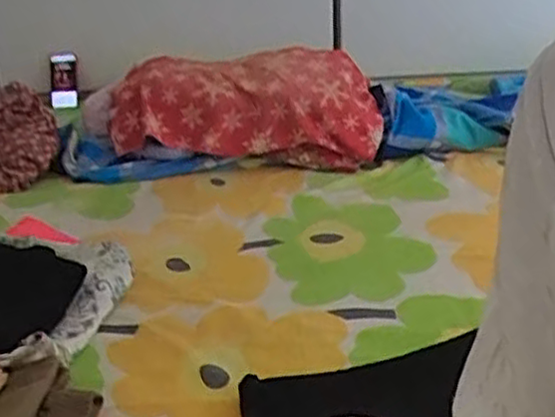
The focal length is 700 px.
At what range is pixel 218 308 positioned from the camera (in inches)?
41.37

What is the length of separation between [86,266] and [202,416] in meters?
0.357

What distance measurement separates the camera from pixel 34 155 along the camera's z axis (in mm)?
1585

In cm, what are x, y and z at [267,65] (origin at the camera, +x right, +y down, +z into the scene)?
(-2.2, -31.8, 155.0)

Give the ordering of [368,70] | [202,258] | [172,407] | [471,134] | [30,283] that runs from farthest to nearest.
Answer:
[368,70] > [471,134] > [202,258] > [30,283] > [172,407]

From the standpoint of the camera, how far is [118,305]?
105.0 cm

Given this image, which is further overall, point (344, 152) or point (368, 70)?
point (368, 70)

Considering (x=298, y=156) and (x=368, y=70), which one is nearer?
(x=298, y=156)

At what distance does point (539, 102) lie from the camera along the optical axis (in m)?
0.254

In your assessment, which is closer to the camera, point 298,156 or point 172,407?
point 172,407

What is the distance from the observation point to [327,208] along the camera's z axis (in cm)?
135.6

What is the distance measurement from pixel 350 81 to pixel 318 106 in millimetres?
141

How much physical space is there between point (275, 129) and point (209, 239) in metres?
0.348

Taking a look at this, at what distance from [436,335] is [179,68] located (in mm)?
948

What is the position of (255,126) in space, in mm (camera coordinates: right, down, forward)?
(-47, -177, 1498)

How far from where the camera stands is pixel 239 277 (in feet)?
3.737

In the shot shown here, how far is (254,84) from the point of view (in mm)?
1528

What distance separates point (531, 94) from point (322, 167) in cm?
125.9

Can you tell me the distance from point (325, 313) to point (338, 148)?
1.857 ft

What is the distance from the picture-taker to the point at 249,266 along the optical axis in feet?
3.794

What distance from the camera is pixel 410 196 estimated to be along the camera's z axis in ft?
4.633

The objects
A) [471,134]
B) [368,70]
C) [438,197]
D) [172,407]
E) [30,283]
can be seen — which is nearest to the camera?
[172,407]

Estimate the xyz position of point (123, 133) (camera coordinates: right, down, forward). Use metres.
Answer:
(-0.344, -0.168, 1.557)
